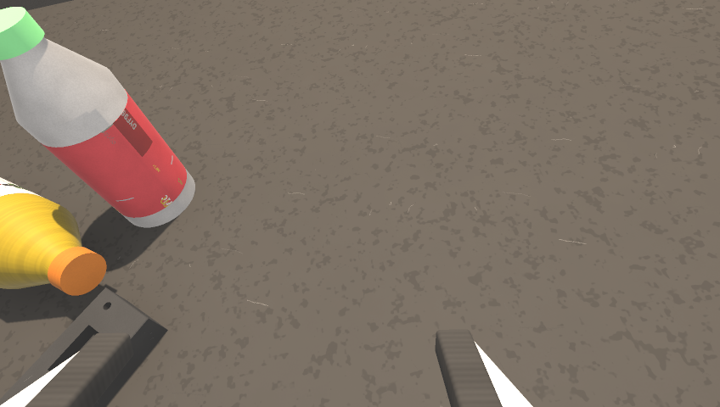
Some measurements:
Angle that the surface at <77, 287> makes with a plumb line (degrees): 0
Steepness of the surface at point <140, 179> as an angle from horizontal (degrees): 90
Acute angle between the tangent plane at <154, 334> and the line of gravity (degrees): 0
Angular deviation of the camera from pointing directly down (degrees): 36
